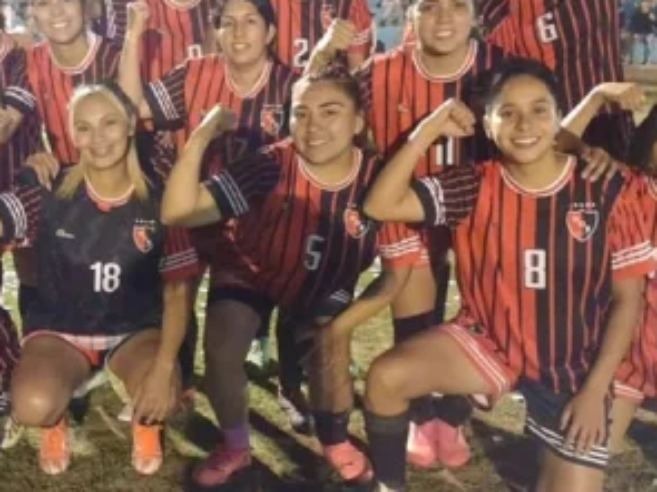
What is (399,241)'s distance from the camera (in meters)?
3.72

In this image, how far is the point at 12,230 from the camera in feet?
12.1

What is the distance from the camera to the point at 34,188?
3.84 meters

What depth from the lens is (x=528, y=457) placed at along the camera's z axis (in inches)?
159

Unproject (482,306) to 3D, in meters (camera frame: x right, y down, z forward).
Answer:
(0.50, 0.20, 3.56)

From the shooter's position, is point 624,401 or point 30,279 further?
point 30,279

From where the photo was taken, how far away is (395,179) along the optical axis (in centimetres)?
339

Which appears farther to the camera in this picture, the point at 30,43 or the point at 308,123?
the point at 30,43

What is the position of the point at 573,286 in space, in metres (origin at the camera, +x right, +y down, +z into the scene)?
(0.77, 0.13, 3.45)

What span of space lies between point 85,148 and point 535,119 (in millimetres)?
1524

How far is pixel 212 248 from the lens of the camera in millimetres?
4058

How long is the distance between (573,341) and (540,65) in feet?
2.90

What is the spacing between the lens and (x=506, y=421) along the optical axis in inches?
172

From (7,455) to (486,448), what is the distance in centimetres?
183

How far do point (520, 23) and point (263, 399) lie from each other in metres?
1.87

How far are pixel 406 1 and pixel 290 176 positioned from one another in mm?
770

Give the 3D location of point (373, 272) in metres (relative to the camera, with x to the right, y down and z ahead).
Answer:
(0.26, 0.16, 6.39)

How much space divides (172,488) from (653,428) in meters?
1.91

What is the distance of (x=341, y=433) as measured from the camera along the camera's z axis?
385cm

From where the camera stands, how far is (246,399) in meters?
3.84
